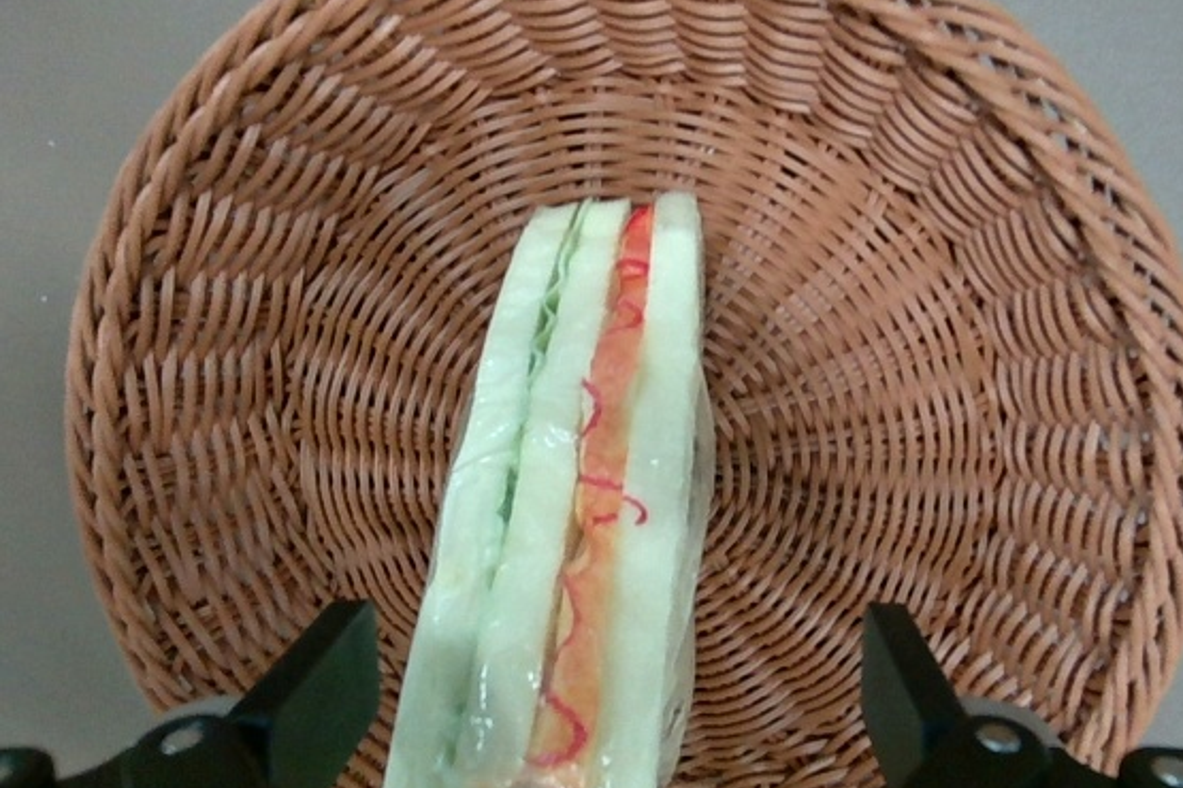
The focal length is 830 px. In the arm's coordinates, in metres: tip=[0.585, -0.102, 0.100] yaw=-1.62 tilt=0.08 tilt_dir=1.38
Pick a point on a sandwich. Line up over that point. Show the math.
Sandwich: at (574, 533)
Going straight down, the gripper lands at: (626, 614)
Error right in the image ≈ -0.011 m
Error up in the image ≈ 0.015 m
Image right, in the arm's axes = (cos(yaw), sin(yaw)) = (cos(-1.62), sin(-1.62)) = (-0.049, -0.999)
Image up, in the arm's axes = (-sin(yaw), cos(yaw)) = (0.999, -0.049)
Move = error right × image right + error up × image up = -0.011 × (-0.049, -0.999) + 0.015 × (0.999, -0.049) = (0.016, 0.010) m
Goal = tip + move = (0.585, -0.102) + (0.016, 0.010) = (0.601, -0.092) m
Length of the move = √(0.016² + 0.010²) = 0.019 m
Lined up to begin with (within 0.02 m)? 0.019 < 0.02, so yes
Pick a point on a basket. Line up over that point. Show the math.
Basket: at (960, 341)
Going straight down, the gripper lands at: (626, 614)
Error right in the image ≈ 0.084 m
Error up in the image ≈ 0.042 m
Image right, in the arm's axes = (cos(yaw), sin(yaw)) = (cos(-1.62), sin(-1.62)) = (-0.049, -0.999)
Image up, in the arm's axes = (-sin(yaw), cos(yaw)) = (0.999, -0.049)
Move = error right × image right + error up × image up = 0.084 × (-0.049, -0.999) + 0.042 × (0.999, -0.049) = (0.038, -0.086) m
Goal = tip + move = (0.585, -0.102) + (0.038, -0.086) = (0.623, -0.188) m
Length of the move = √(0.038² + (-0.086)²) = 0.094 m
Lined up to begin with (within 0.02 m)? 0.094 ≥ 0.02, so no
